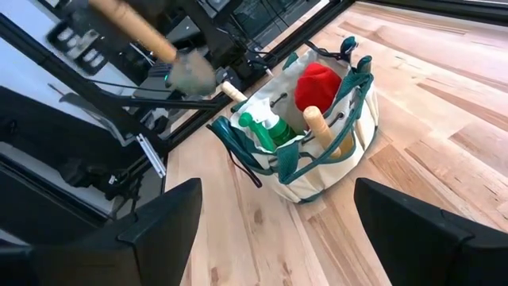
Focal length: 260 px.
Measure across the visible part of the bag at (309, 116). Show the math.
Physical span ≈ 17.9 cm
Endpoints: (276, 77), (352, 167)
Span in pixels = sqrt((352 - 276)^2 + (167 - 77)^2) = 118 px
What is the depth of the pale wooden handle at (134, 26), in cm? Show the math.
Physical span ≈ 2.1 cm
Endpoints: (128, 34), (142, 17)
Span in pixels = sqrt((142 - 128)^2 + (34 - 17)^2) = 22 px
Depth = focal length * physical span / span in pixels = 260 * 2.1 / 22 = 24.8 cm
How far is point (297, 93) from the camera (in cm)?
32.7
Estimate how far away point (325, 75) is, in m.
0.302
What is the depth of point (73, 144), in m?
2.639
